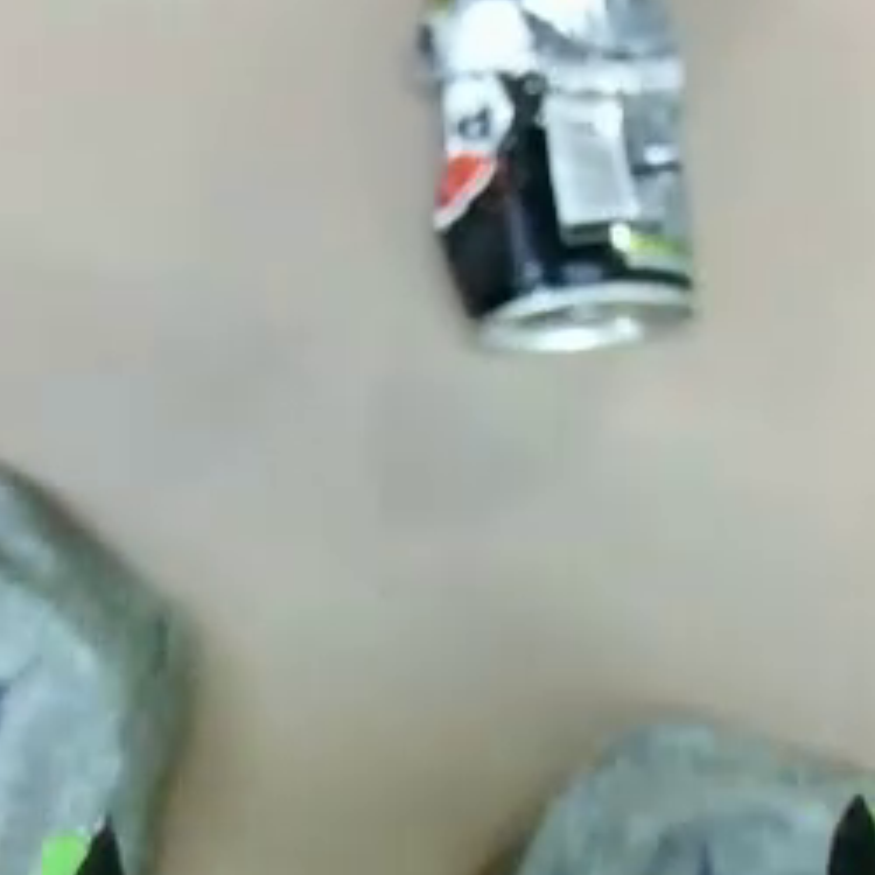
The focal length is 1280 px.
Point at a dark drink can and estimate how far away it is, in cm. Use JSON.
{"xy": [547, 96], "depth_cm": 26.6}
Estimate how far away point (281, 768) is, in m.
0.299
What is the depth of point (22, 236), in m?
0.300
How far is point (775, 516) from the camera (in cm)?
30.3
